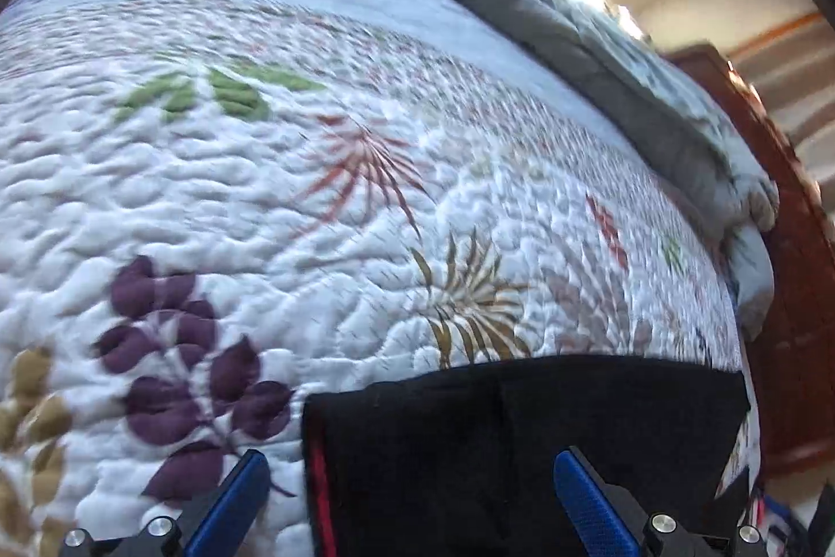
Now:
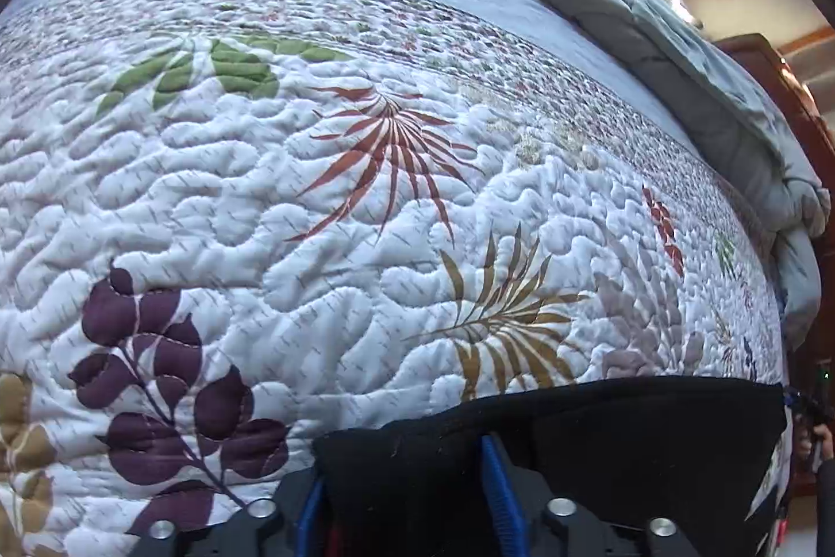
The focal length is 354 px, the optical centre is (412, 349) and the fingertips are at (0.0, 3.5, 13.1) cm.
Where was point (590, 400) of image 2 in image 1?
[546, 369]
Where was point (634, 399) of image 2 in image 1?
[587, 370]
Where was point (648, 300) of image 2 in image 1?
[593, 290]
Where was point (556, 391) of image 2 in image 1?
[518, 362]
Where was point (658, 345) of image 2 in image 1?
[606, 328]
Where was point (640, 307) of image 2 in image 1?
[586, 295]
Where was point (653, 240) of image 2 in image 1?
[597, 240]
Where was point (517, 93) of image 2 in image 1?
[469, 118]
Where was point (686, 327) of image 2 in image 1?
[633, 314]
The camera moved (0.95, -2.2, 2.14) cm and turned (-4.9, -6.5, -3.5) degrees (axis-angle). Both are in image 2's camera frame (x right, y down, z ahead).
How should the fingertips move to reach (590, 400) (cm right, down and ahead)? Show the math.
In image 1: (546, 369)
Lens distortion: significant, but it mostly cancels in the depth
Corrected for the turn = (546, 369) rotated by (4.9, 6.5, 3.5) degrees = (593, 349)
Parallax in y = 349 - 400 = -51 px
Pixels from centre = 349 - 349 = 0 px
Depth = (focal length · move down - pixels from centre · move ahead) / parallax = (354 · (-2.2) - 0 · 2.14) / (-51) = (-778.8 - 0) / (-51) = -778.8 / (-51) = 15.3 cm
Right of the camera ≈ 8.5 cm
Down from the camera ≈ 2.5 cm
From the fingertips = (right, down, depth) - fingertips = (8.5, 2.5, 15.3) - (0.0, 3.5, 13.1) = (8.5, -1.0, 2.2) cm
Between the fingers? no
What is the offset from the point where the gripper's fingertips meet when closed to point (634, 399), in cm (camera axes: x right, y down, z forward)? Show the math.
In image 1: (587, 370)
Lens distortion: too large to triangulate
Depth by eye ≈ 15.7 cm
Right of the camera ≈ 11.6 cm
Down from the camera ≈ 2.6 cm
From the fingertips = (right, down, depth) - fingertips = (11.6, 2.6, 15.7) - (0.0, 3.5, 13.1) = (11.6, -0.9, 2.6) cm
Between the fingers? no
